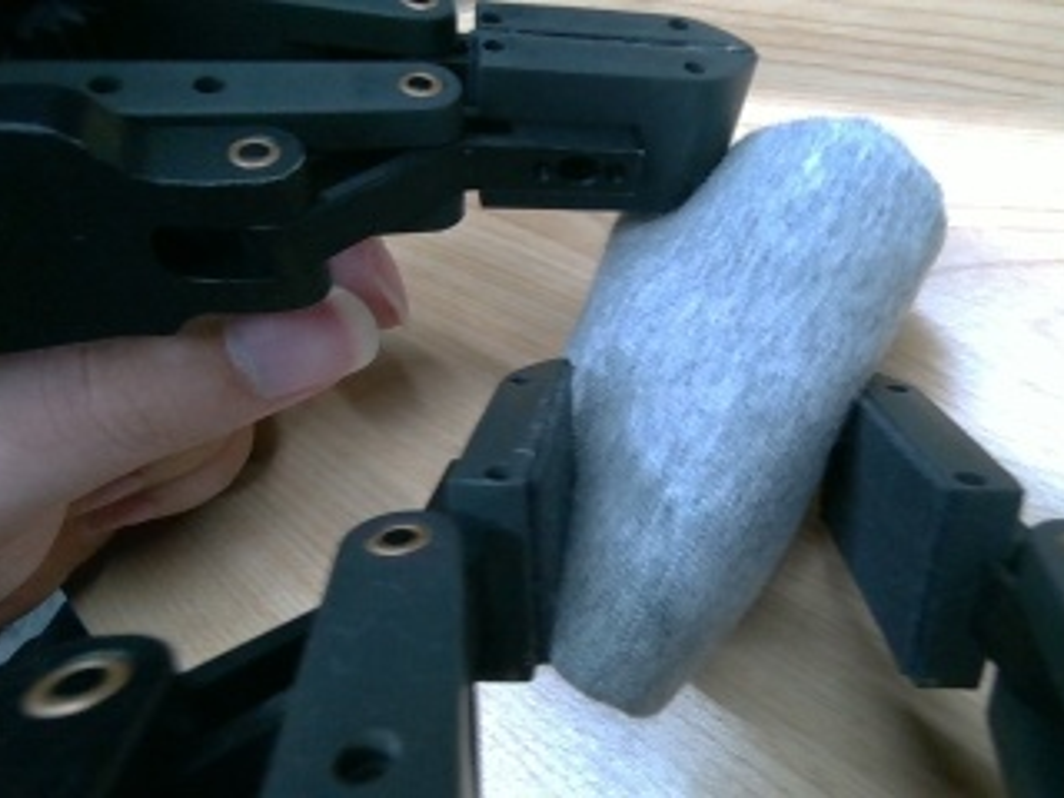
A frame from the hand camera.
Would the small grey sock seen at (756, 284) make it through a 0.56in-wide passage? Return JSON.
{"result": false}
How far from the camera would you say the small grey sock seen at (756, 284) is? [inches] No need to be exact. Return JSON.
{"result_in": 3}
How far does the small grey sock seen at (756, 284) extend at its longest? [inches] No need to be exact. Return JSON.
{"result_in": 3}
